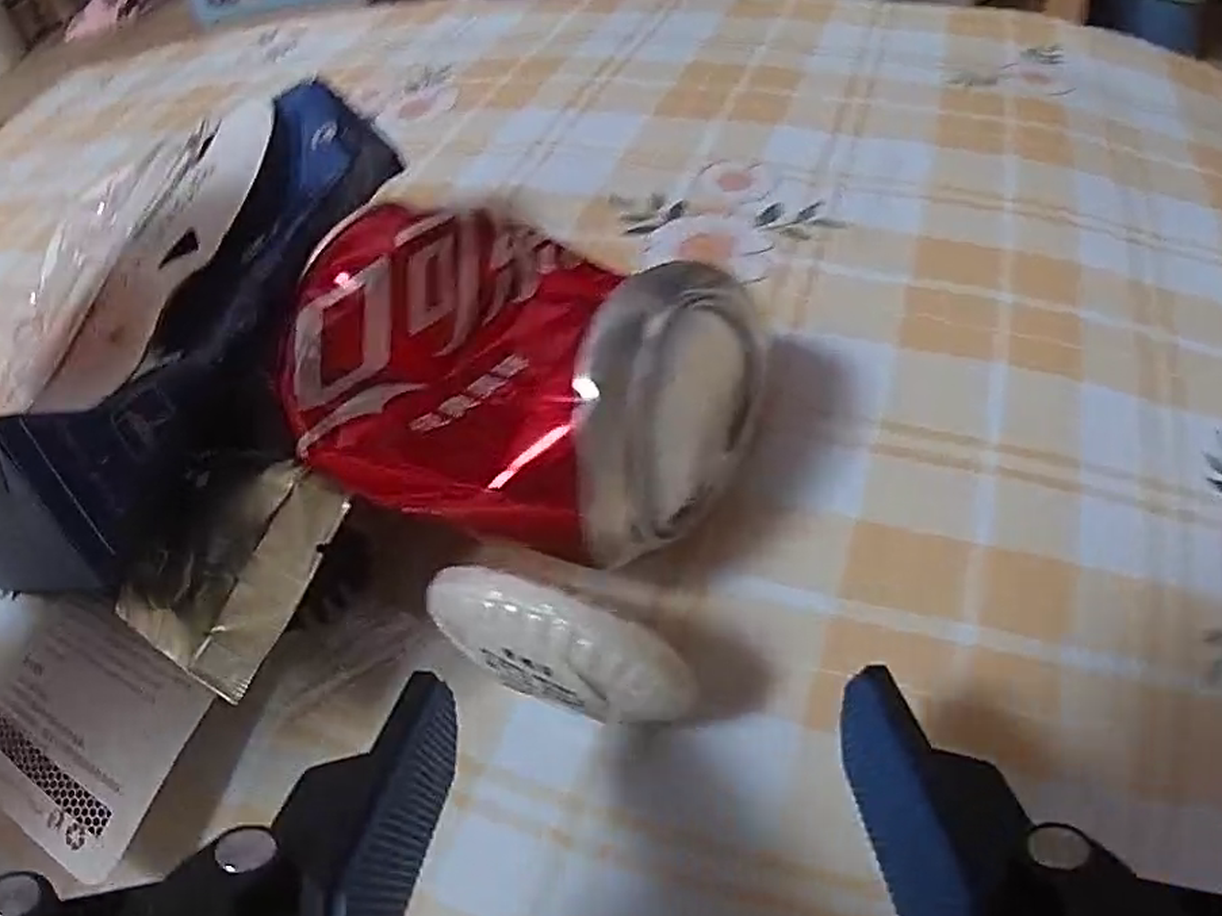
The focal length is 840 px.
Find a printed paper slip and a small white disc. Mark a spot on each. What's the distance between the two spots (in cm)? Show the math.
Printed paper slip: at (110, 740), depth ≈ 14.9 cm
Small white disc: at (563, 648), depth ≈ 13.5 cm
Offset across the image ≈ 10.9 cm
Depth offset = 14.9 − 13.5 = 1.4 cm
Straight-line distance = √(offset across the image² + depth offset²) = √(10.9² + 1.4²) = 11.0 cm
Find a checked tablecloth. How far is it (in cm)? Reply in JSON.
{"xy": [1057, 375], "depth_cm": 19.5}
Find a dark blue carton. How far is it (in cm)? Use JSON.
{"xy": [110, 483], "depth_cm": 14.0}
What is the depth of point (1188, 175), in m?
0.244
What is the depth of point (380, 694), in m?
0.167
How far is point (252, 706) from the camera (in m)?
0.168
